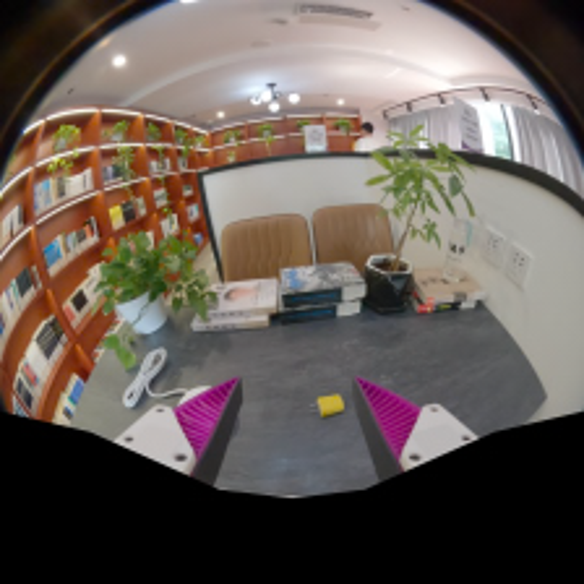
line length the surface at 353,235 to the surface at 207,335:
84.7 cm
the surface at 280,256 depth value:
102.5 cm
the surface at 285,413 observed depth:
35.6 cm
farthest of the surface at 353,235 and the surface at 264,105:
The surface at 264,105
the surface at 207,335 depth value:
56.0 cm
the surface at 126,353 z-depth:
45.5 cm
